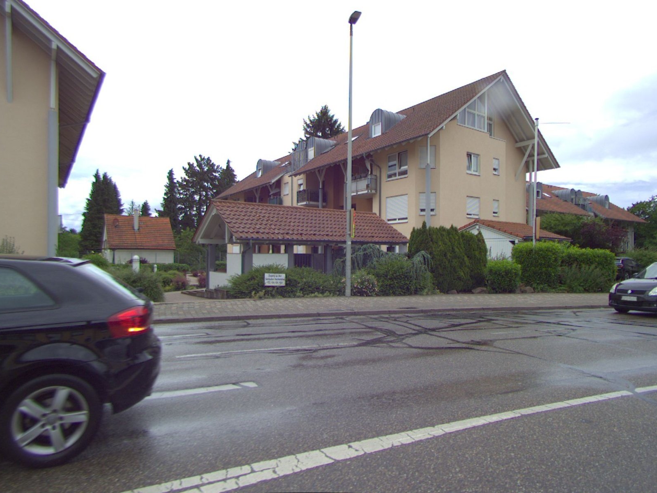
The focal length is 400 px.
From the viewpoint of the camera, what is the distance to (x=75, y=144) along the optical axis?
24709mm

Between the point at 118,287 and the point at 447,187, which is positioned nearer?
the point at 118,287

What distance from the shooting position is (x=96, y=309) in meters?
4.00

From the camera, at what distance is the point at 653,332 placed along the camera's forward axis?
8064 mm

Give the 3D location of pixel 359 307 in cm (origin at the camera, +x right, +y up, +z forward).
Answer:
(81, -154, 1057)

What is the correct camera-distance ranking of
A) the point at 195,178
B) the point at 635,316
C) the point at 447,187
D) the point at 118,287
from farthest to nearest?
the point at 195,178, the point at 447,187, the point at 635,316, the point at 118,287

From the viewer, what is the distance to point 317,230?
16124mm

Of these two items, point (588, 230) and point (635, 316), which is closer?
point (635, 316)

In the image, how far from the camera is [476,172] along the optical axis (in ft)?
89.9

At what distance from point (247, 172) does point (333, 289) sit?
4018cm

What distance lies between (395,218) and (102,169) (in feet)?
193

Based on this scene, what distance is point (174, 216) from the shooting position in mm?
69886

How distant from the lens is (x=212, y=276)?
16.9 metres

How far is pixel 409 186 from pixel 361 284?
1280 centimetres

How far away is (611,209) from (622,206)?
1103cm

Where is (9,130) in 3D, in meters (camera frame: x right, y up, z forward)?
(-11.68, 4.08, 14.40)

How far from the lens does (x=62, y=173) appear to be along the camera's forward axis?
3435 cm

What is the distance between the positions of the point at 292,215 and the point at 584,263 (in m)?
12.3

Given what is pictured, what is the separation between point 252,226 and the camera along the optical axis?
14585 mm

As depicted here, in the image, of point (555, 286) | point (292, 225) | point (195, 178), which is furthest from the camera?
point (195, 178)

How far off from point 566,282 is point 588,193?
187 feet

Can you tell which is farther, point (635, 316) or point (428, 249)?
point (428, 249)

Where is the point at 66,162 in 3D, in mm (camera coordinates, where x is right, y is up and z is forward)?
(-20004, 6160, 30127)
